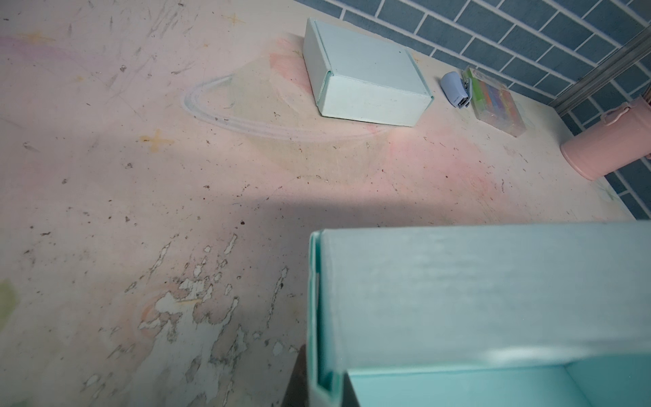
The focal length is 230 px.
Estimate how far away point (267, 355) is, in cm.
15.1
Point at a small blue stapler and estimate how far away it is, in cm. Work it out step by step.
Position in the image: (457, 89)
Opposite edges: (454, 71), (458, 107)
Size in the image = √((458 - 454)² + (107 - 71)²) = 36 px
True size ≈ 6.0 cm
Distance from the camera = focal length × true size / size in the image = 230 × 6.0 / 36 = 38.3 cm
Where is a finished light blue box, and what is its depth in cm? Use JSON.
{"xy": [505, 315], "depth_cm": 5.1}
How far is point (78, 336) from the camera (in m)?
0.126
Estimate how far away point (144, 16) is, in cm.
25.4
